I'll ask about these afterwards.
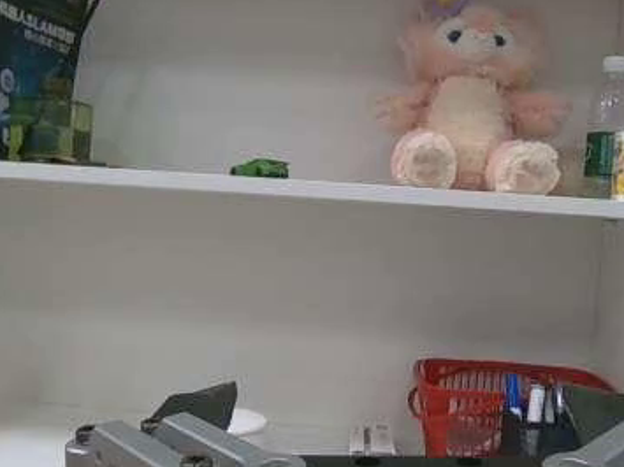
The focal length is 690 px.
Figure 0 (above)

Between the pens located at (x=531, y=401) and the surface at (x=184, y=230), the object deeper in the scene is the surface at (x=184, y=230).
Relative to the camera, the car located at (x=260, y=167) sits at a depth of 798 millimetres.
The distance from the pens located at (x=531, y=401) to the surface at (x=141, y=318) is 570 millimetres.
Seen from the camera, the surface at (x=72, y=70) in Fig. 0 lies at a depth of 1019 millimetres.
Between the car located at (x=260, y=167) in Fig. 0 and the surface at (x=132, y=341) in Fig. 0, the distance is 390 millimetres.
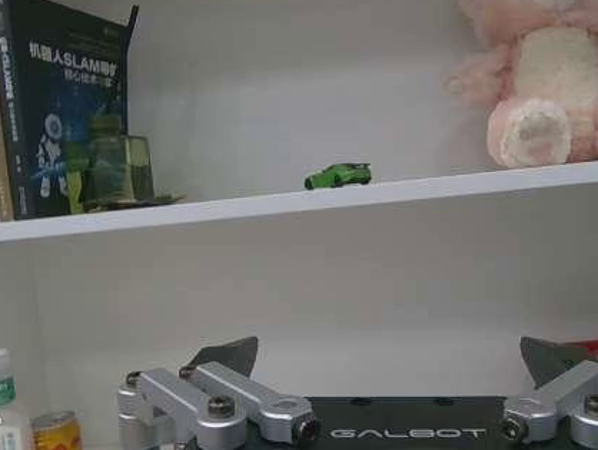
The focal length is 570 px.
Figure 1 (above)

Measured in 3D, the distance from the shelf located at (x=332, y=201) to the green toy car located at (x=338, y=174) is 50 millimetres.
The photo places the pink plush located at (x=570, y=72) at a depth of 550 millimetres.
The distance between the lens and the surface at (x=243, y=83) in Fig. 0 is 1000 millimetres.
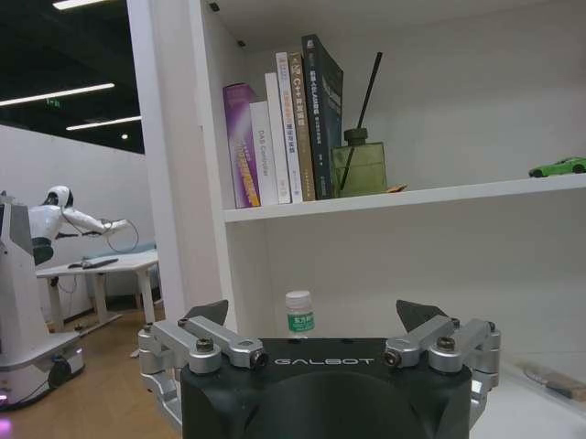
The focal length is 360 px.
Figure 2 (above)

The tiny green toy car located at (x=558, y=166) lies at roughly 511 millimetres from the camera.
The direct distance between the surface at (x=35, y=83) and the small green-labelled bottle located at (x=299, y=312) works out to 7604 millimetres.
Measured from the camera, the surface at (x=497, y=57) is 680 millimetres away.
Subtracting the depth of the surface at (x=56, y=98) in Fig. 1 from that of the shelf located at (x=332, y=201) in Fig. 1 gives -180 millimetres.
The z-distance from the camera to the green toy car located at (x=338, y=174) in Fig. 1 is 560 millimetres.
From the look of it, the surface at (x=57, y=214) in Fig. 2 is 2639 millimetres from the camera.
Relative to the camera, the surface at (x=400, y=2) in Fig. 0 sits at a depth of 967 millimetres.
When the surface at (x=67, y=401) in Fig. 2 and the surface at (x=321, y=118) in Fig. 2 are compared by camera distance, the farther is the surface at (x=67, y=401) in Fig. 2.
